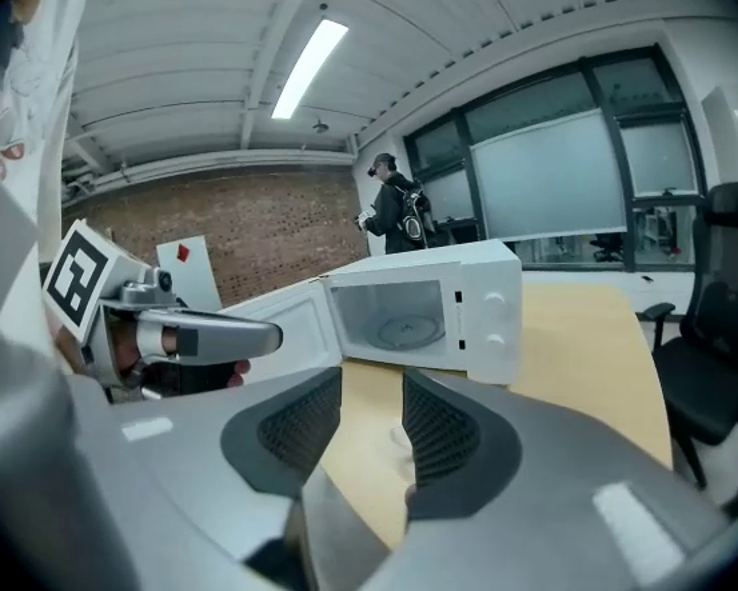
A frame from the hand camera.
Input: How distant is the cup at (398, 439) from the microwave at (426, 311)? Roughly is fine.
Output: approx. 40 cm
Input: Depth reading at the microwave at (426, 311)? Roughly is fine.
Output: approx. 63 cm
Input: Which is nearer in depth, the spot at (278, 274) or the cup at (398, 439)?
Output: the cup at (398, 439)
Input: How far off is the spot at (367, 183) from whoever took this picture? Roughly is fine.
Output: approx. 308 cm
